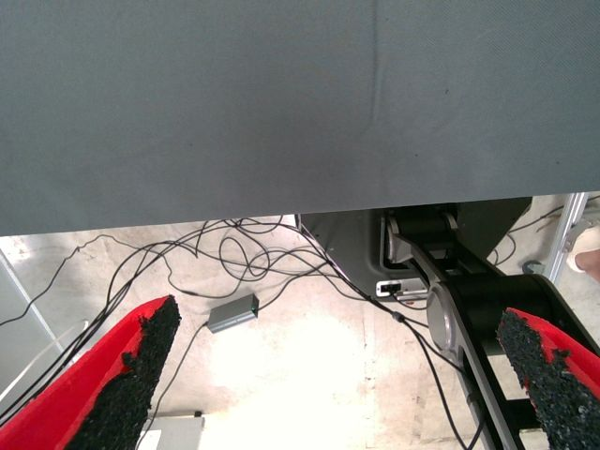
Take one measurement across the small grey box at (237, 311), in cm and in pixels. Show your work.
Physical size ≈ 21.2 cm
Endpoints: (208, 322), (258, 304)
Size in pixels = sqrt((258 - 208)^2 + (322 - 304)^2) = 53 px
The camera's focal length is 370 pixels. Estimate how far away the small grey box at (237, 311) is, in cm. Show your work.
Distance = focal length * physical size / size in pixels = 370 * 21.2 / 53 = 148.0 cm
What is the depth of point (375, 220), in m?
0.934
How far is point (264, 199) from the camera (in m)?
0.269
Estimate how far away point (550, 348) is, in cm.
7.9
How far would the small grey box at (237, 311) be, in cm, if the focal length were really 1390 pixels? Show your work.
Distance = focal length * physical size / size in pixels = 1390 * 21.2 / 53 = 556.0 cm
